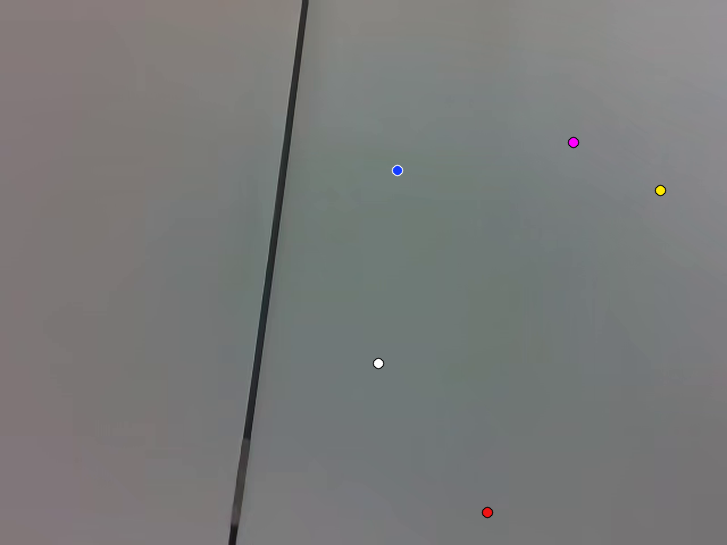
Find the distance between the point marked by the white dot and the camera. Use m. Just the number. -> 0.381
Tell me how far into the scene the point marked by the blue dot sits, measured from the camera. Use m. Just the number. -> 0.414
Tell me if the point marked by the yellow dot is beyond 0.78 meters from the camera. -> no
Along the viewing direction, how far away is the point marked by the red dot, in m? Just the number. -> 0.372
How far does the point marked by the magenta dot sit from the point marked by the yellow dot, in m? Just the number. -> 0.059
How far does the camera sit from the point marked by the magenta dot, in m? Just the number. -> 0.421
